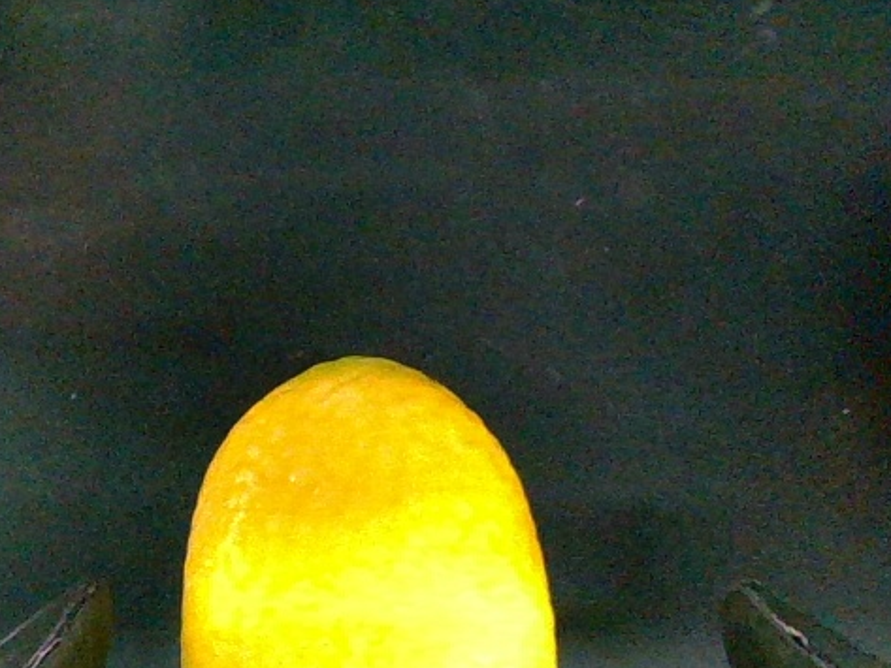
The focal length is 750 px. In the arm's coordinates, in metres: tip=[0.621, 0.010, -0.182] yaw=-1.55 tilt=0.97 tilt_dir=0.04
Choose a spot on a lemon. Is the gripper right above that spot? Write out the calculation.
Lemon: pixel (368, 629)
Spot straight below the gripper: (407, 607)
Offset right in the image ≈ -0.005 m
Offset up in the image ≈ -0.006 m
Image right, in the arm's axes = (cos(yaw), sin(yaw)) = (cos(-1.55), sin(-1.55)) = (0.021, -1.000)
Image up, in the arm's axes = (-sin(yaw), cos(yaw)) = (1.000, 0.021)
Move = offset right × image right + offset up × image up = -0.005 × (0.021, -1.000) + (-0.006) × (1.000, 0.021) = (-0.006, 0.005) m
Target = tip + move = (0.621, 0.010) + (-0.006, 0.005) = (0.615, 0.015) m
Distance to move = √((-0.006)² + 0.005²) = 0.008 m
Lined up (within 0.02 m)? 0.008 < 0.02, so yes
